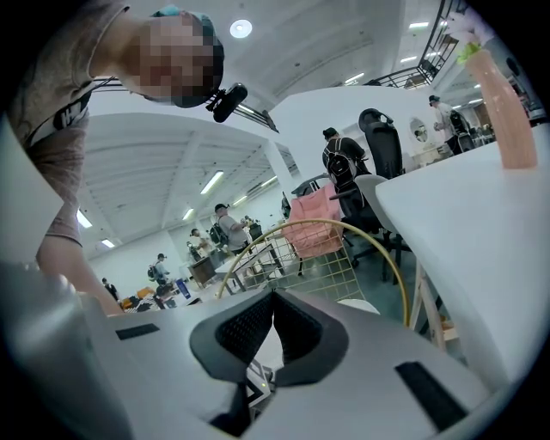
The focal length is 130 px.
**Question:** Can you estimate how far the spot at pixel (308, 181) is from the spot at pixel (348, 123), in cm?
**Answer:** 196.8

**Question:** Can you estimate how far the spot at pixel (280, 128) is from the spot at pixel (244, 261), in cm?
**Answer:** 366.5

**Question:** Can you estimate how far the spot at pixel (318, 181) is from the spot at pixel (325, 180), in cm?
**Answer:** 12.6

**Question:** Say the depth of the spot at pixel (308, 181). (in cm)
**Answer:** 209.1

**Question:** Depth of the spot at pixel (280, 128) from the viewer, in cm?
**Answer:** 322.6

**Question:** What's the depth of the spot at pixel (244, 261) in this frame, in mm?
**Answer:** 1380

